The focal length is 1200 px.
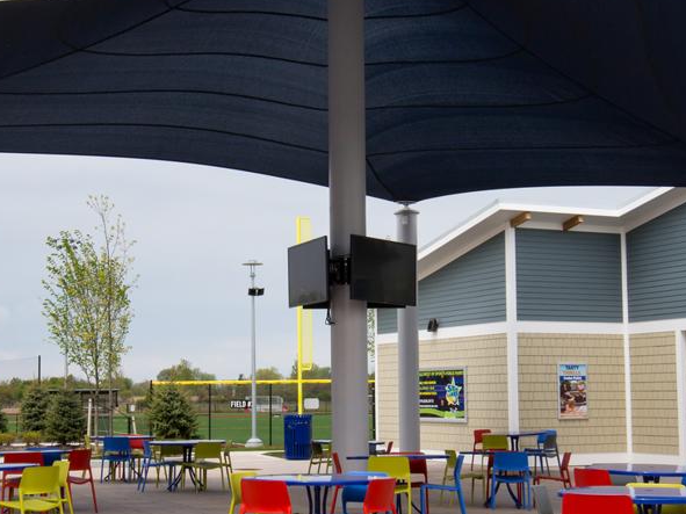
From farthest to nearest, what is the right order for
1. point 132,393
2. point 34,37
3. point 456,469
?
point 132,393 > point 456,469 > point 34,37

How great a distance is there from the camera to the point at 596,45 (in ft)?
40.2

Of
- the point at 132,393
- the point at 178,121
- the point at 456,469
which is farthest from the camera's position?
the point at 132,393

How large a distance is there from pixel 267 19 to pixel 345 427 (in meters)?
4.53

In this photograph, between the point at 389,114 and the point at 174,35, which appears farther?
the point at 389,114

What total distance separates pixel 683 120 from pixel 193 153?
732 centimetres

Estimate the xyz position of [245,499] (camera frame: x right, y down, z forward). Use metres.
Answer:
(-0.71, 1.75, 8.56)

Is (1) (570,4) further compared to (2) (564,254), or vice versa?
(2) (564,254)

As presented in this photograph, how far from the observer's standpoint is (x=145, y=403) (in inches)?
1191

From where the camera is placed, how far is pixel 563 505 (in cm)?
727

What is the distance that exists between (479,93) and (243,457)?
468 inches

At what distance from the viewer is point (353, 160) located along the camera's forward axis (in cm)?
1284

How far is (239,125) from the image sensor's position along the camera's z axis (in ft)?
54.9

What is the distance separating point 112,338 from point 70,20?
1816 cm

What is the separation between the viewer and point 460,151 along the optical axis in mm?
17553

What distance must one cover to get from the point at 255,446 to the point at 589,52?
18.0 meters

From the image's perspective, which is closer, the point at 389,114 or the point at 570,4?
the point at 570,4

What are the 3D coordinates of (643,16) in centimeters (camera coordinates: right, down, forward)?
(274, -219, 1117)

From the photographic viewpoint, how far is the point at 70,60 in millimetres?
12892

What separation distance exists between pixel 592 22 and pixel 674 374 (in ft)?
42.1

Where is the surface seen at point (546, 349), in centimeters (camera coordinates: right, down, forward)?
(394, 181, 2338)

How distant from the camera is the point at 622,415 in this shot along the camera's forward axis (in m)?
23.9

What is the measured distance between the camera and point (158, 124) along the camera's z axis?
16148mm
